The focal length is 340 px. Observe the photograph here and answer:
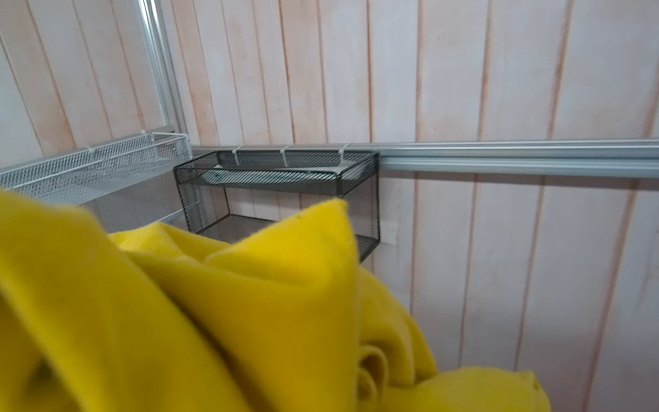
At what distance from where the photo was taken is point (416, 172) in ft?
1.739

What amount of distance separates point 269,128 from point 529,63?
1.271ft

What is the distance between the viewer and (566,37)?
41.5cm

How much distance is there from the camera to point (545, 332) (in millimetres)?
511

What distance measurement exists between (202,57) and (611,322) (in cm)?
74.3

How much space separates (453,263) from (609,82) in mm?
256

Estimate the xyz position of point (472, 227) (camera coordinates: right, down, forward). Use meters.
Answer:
(0.191, 0.029, 0.515)

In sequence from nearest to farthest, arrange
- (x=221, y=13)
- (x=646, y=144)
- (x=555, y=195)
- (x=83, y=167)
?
(x=646, y=144)
(x=555, y=195)
(x=83, y=167)
(x=221, y=13)

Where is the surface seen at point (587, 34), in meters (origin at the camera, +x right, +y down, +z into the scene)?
(0.251, -0.160, 0.407)

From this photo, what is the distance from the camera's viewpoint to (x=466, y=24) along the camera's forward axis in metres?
0.449

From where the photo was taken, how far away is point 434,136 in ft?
1.650

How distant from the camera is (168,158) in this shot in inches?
23.66

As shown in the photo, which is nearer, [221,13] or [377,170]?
[377,170]

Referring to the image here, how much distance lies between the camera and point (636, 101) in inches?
15.97

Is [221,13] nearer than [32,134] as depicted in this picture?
No

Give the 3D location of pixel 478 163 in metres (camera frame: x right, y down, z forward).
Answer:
(0.172, -0.046, 0.452)

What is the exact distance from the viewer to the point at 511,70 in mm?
443

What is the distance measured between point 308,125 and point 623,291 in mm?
453

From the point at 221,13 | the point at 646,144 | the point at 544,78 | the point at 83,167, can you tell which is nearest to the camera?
the point at 646,144

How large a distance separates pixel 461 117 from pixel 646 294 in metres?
0.271

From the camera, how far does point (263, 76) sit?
0.607 meters

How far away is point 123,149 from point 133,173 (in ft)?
0.280
